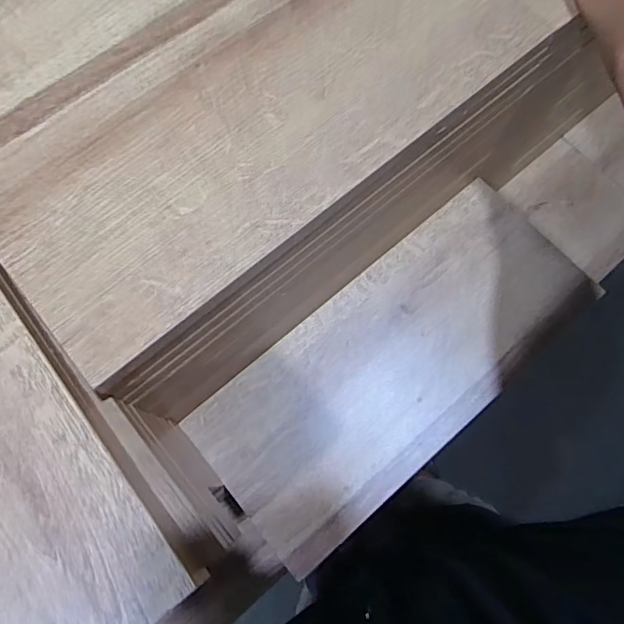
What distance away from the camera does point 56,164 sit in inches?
9.97

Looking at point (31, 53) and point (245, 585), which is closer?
point (31, 53)

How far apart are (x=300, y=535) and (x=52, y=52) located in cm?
32.3

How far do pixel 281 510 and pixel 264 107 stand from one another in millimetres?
249

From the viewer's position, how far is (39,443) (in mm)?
212

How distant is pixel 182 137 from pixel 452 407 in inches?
9.67

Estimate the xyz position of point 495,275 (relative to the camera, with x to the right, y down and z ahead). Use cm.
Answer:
(13.9, -2.8, 38.5)

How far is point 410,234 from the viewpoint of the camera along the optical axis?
0.398 m

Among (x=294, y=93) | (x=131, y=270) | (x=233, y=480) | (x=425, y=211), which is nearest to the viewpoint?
(x=131, y=270)

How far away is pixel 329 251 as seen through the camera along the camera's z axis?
0.966 feet

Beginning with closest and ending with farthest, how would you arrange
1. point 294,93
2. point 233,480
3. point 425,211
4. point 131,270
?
point 131,270
point 294,93
point 233,480
point 425,211

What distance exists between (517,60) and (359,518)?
0.291 meters

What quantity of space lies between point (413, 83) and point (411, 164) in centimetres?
4.0

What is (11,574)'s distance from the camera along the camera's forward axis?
0.643 feet

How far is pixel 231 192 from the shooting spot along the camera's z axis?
245 mm

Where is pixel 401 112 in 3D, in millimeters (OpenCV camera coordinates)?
(45, -101, 258)

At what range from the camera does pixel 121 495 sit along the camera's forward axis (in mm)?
204

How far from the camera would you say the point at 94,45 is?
279 mm

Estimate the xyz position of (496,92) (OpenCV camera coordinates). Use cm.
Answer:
(10.2, -12.1, 28.2)

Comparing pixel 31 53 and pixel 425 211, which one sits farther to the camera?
pixel 425 211

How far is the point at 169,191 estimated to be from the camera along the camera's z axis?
24.6 cm

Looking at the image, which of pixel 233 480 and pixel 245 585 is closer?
pixel 233 480

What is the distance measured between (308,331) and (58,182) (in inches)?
7.55
